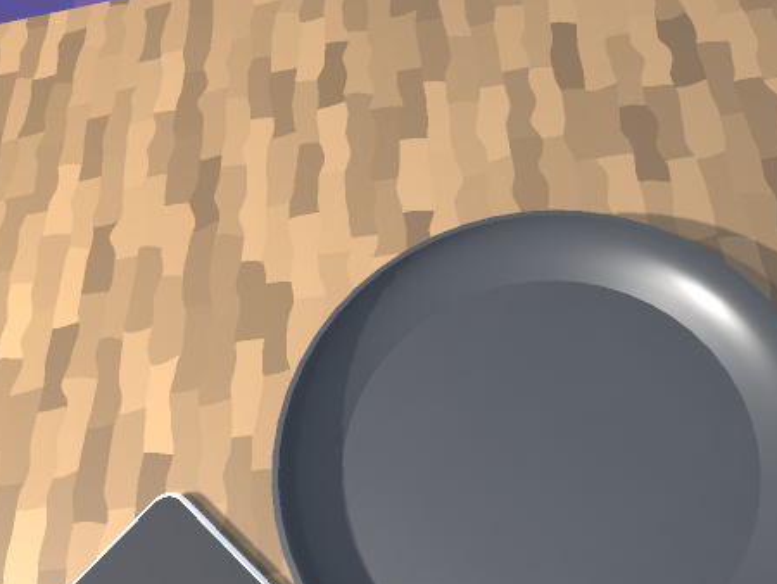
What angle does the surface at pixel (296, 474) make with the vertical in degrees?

40°

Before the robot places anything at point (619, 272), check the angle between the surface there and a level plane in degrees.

31°

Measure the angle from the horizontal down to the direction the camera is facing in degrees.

56°

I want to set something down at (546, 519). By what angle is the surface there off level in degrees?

0°

